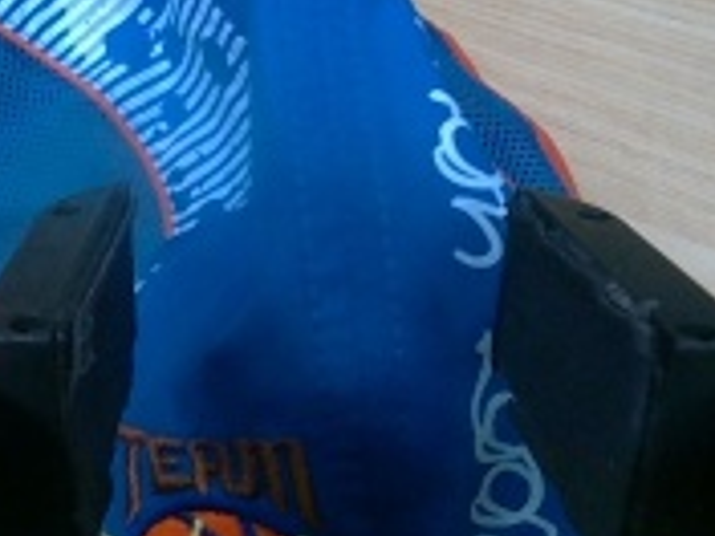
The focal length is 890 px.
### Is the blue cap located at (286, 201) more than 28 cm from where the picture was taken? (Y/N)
N

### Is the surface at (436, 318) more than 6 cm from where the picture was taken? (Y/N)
Y

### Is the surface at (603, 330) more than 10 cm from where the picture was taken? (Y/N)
N

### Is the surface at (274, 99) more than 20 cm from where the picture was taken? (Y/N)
N

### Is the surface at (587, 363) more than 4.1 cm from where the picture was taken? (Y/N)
Y

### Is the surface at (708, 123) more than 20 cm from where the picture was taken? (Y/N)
Y

